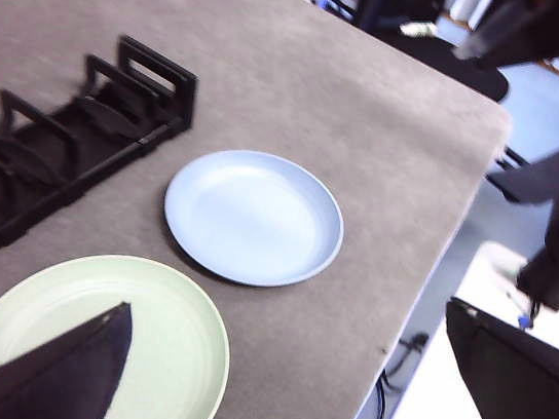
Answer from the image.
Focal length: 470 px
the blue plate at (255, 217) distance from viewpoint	54.1 cm
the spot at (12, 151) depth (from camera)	50.6 cm
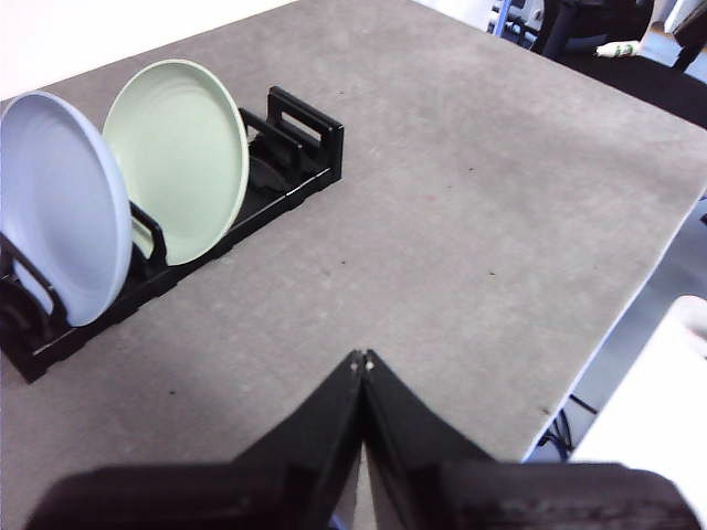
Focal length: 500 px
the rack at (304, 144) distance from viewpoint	61.7 cm
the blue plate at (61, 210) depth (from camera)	45.8 cm
